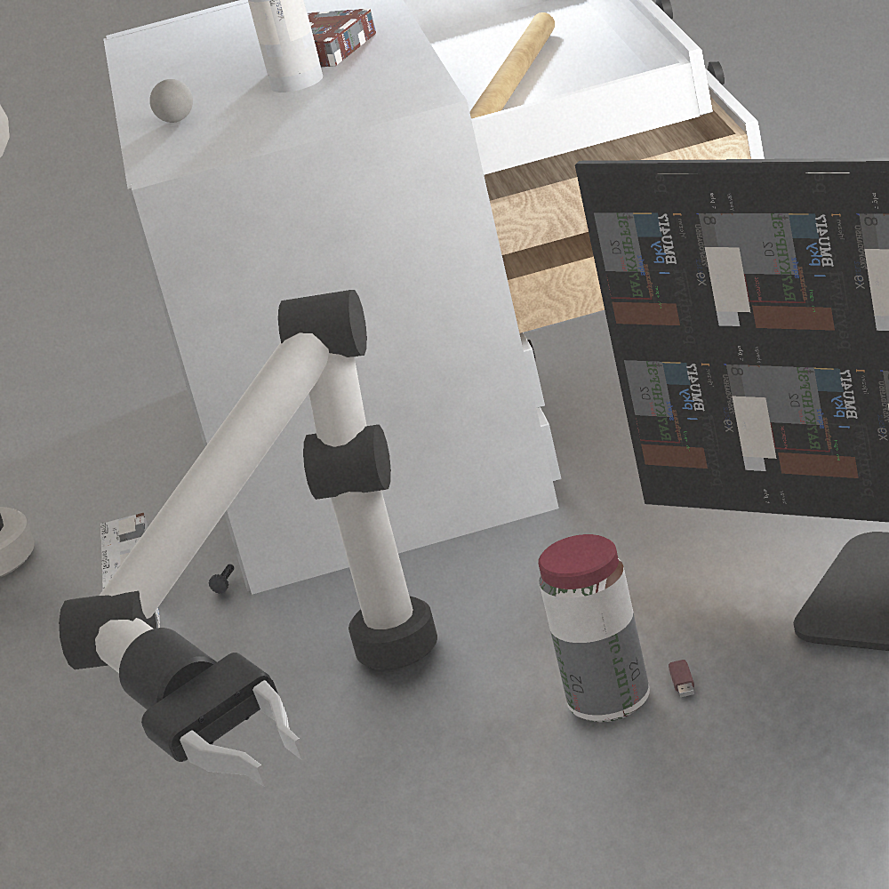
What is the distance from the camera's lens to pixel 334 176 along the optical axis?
2.14 meters

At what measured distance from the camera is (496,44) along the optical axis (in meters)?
2.52

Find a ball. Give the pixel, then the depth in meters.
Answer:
(171, 100), 2.237 meters

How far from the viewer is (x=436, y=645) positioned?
7.033 feet

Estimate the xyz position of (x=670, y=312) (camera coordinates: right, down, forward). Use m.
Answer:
(0.191, -0.111, 2.015)

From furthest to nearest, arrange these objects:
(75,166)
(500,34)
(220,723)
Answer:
(75,166) → (500,34) → (220,723)

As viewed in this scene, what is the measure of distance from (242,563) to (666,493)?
1.431 feet

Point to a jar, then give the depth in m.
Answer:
(593, 628), 1.930 m

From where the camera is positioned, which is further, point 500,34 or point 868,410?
point 500,34

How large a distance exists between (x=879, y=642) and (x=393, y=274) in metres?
0.56

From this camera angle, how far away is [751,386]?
201.2 centimetres

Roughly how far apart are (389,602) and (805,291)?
46.4 cm

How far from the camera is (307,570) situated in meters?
2.30

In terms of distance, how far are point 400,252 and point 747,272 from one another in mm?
367

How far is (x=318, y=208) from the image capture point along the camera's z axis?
7.058ft

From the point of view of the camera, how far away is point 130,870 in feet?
6.36

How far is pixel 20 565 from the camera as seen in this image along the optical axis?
2.46 metres

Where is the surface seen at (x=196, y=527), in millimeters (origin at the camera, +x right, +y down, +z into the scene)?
(-204, 68, 1960)

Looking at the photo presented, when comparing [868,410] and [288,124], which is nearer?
[868,410]
